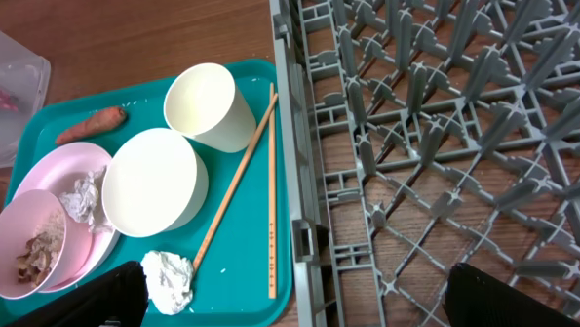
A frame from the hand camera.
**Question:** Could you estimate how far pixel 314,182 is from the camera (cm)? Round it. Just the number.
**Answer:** 28

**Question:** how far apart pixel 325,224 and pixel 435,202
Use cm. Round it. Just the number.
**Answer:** 10

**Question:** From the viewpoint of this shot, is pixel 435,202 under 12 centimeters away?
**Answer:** No.

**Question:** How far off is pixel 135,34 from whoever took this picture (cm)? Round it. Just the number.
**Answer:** 49

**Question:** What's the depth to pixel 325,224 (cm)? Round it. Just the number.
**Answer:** 29

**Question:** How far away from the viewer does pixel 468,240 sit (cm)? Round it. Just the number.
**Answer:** 28

